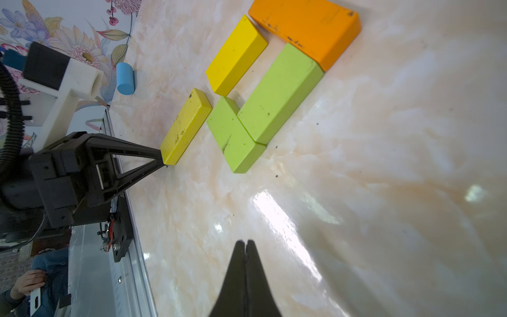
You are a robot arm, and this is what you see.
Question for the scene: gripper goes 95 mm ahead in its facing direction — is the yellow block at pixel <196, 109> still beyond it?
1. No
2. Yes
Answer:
2
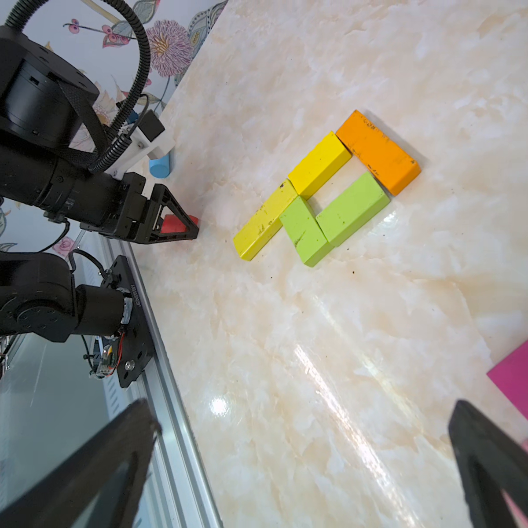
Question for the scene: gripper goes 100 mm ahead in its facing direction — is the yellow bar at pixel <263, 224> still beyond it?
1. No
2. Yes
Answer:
2
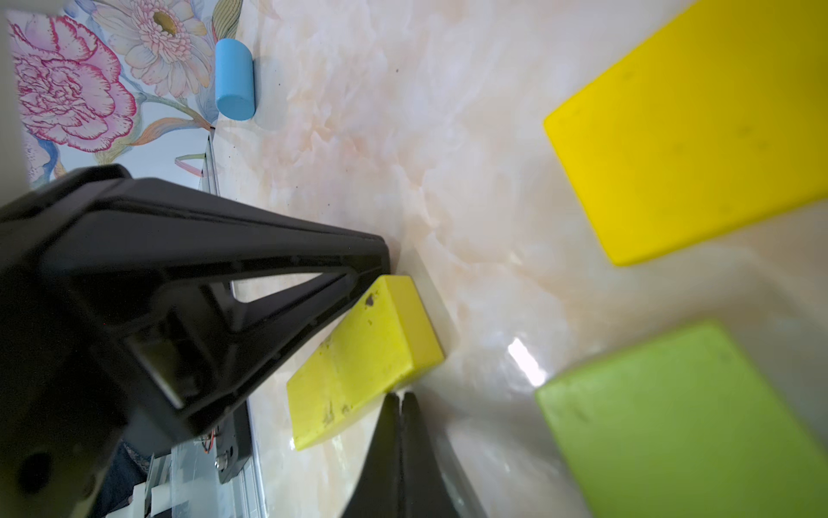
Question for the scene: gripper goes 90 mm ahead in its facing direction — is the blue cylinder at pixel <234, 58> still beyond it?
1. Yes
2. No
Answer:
1
